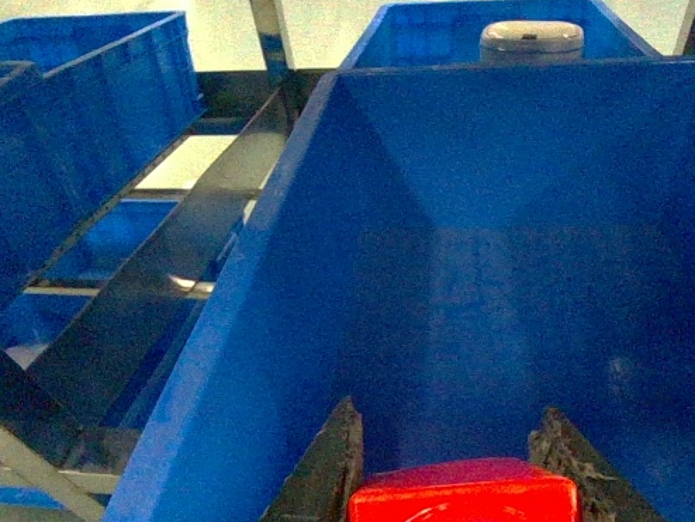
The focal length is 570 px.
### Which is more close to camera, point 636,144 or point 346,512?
Point 346,512

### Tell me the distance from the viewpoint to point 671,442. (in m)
0.363 metres

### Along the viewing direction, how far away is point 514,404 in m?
0.406 metres

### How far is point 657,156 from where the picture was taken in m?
0.529 metres

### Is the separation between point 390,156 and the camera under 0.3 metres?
No

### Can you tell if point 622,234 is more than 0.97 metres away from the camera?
No

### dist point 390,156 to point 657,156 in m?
0.262 metres

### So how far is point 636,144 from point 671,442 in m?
0.294 metres

